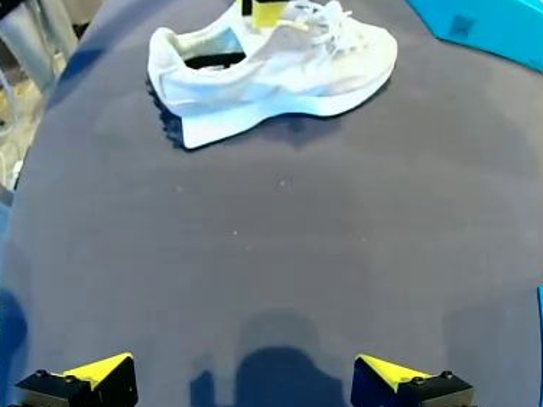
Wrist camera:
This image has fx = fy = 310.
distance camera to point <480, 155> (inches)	12.1
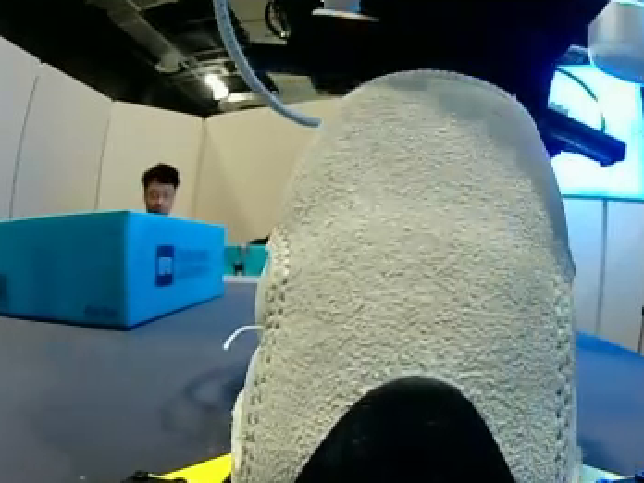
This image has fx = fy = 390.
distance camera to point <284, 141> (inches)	104.6
